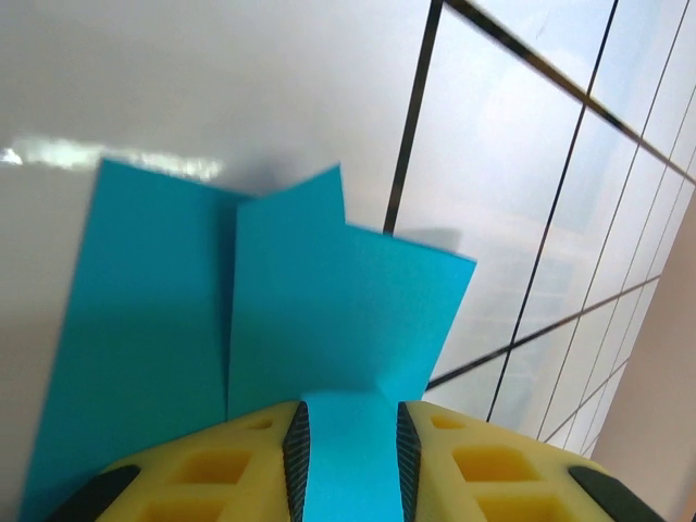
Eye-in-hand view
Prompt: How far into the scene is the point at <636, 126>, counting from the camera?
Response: It's 21 centimeters away.

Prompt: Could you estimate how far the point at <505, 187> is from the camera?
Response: It's 13 centimeters away.

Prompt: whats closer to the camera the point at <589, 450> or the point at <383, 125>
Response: It's the point at <383, 125>.

